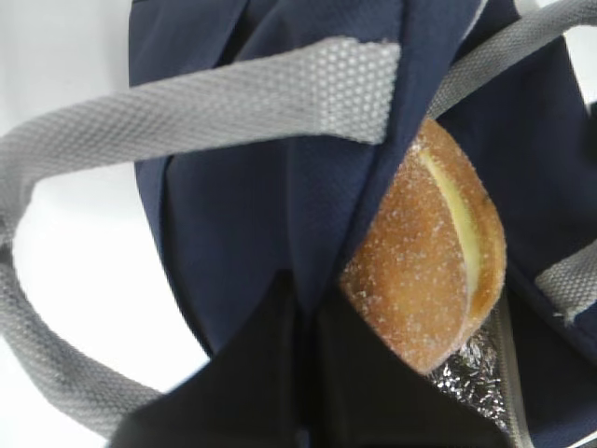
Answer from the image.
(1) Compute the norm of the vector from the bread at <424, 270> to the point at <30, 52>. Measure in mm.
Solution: I'd say 238 mm.
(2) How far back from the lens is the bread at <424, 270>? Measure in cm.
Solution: About 12.5 cm from the camera.
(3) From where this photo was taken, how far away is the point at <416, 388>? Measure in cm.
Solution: 6.8 cm, roughly.
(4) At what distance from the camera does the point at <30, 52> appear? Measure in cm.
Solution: The point at <30, 52> sits about 24.8 cm away.
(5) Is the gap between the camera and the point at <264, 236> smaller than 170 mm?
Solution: yes
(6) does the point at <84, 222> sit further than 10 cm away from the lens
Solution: yes
